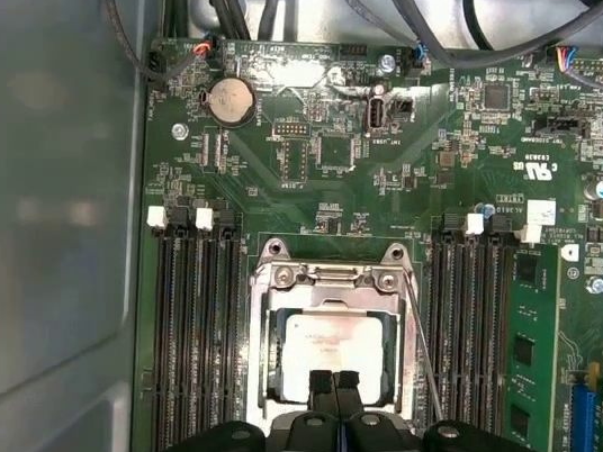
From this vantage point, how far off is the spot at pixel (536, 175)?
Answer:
20.3 centimeters.
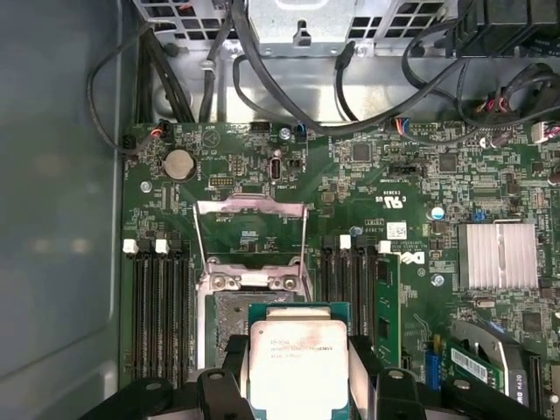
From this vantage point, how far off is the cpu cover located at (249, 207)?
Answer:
23.3 centimeters.
